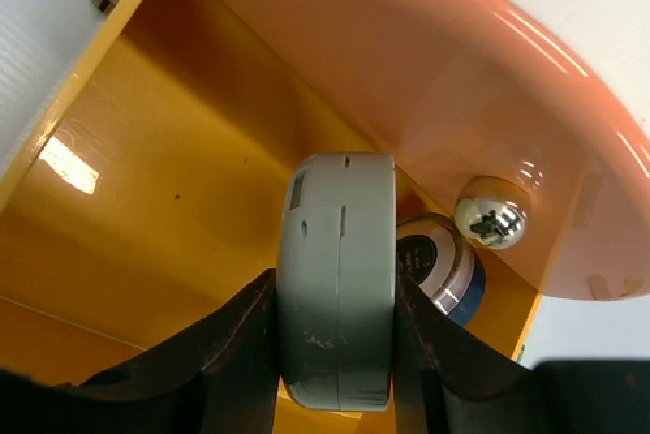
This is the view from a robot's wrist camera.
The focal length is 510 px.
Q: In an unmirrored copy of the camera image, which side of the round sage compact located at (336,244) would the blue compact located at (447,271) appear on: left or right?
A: Right
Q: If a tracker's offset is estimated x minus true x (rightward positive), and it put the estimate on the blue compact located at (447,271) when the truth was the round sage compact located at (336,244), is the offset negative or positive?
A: Positive
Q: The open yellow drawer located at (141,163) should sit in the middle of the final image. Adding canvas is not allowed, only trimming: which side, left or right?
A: Right
